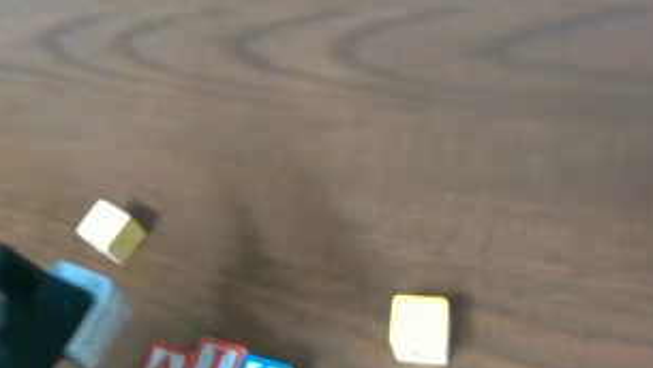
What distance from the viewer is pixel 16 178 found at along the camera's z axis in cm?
55.2

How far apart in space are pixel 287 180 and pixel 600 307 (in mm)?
210

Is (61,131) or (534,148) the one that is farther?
(61,131)

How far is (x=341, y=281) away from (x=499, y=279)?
9.4 cm

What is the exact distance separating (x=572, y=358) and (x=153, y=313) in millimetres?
259

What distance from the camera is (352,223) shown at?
47.3 cm

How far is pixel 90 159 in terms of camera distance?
0.547 meters

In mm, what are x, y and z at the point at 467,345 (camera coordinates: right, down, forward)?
(79, 94, 419)

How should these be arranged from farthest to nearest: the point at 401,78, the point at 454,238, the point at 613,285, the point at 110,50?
the point at 110,50
the point at 401,78
the point at 454,238
the point at 613,285

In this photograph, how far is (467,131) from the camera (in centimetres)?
49.3

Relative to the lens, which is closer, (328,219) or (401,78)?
(328,219)

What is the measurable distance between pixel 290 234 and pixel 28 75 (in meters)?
0.315

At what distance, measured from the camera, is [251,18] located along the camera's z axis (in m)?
0.591

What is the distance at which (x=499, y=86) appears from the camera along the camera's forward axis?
50.8 centimetres

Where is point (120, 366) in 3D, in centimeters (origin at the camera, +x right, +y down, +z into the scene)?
(-13.8, 12.4, 44.9)

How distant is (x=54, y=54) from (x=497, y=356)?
0.460m

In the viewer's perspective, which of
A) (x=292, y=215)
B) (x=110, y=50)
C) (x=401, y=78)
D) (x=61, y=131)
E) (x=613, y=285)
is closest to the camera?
(x=613, y=285)

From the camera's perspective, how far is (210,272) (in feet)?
1.555

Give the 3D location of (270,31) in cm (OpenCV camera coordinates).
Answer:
(-4.8, -12.5, 57.9)

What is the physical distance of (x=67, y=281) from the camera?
30.4cm

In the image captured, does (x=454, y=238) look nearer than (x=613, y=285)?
No

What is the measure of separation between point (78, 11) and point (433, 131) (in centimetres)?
36.5

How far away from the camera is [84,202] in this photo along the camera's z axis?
526mm
